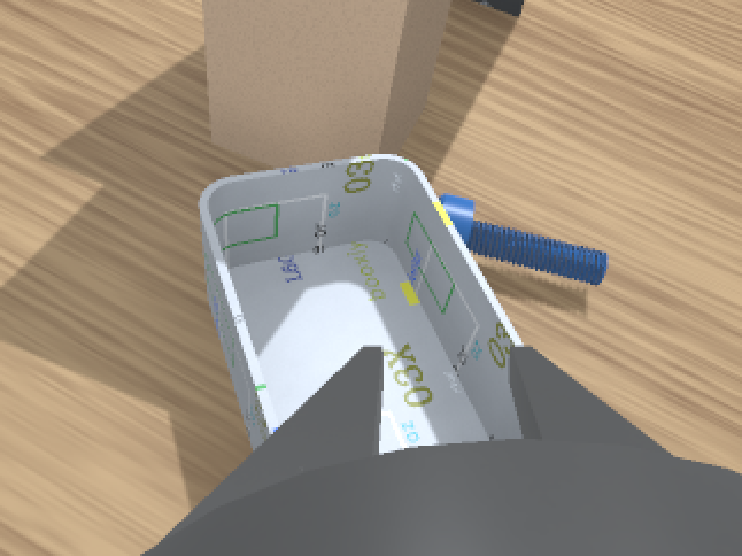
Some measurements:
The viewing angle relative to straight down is 38°.
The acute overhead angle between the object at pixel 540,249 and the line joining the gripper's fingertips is 10°.
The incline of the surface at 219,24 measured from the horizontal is 90°.
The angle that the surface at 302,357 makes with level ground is 0°.
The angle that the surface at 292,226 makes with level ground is 90°.
